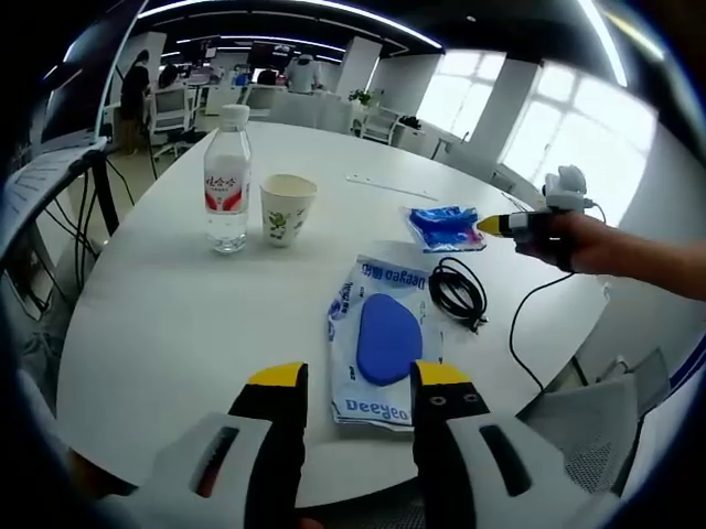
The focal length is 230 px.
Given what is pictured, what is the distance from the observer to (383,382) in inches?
7.76

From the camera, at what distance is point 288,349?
201mm

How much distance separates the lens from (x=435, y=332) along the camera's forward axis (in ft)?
0.877

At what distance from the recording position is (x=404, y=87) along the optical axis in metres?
4.110

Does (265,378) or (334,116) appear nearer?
(265,378)

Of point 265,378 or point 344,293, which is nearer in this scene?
point 265,378

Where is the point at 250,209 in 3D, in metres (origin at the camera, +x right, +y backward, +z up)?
(-0.178, -0.343, 0.086)

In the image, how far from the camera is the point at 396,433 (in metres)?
0.167

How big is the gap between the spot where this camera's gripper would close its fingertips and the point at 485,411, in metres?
0.078

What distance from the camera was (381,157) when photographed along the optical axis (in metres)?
0.846

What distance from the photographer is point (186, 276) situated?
0.215 m

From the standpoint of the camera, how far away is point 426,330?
264 mm

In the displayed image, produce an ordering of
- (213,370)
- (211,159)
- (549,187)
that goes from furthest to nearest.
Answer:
(549,187), (211,159), (213,370)

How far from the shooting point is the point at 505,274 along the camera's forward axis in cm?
45.9

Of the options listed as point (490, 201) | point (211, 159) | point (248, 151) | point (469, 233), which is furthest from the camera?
point (490, 201)

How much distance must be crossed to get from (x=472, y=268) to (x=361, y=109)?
326.5cm

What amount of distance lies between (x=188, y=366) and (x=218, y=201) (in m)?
0.169

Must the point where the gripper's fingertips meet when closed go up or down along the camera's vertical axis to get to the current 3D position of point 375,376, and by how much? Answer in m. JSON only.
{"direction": "down", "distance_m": 0.055}

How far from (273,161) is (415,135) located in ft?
10.645

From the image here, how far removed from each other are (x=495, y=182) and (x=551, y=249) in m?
2.599

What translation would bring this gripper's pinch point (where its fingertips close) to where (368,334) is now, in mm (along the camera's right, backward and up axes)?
(12, -109, -23)

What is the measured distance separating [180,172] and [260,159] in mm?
212

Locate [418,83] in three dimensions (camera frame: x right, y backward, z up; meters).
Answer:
(1.237, -3.731, 3.807)

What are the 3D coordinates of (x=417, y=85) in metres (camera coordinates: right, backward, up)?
(1.212, -3.761, 3.757)

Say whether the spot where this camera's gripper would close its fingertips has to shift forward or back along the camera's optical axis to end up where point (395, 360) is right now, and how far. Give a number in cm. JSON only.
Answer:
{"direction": "forward", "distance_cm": 9.4}

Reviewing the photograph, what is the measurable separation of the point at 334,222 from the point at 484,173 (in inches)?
106.86

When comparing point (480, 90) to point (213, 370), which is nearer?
point (213, 370)
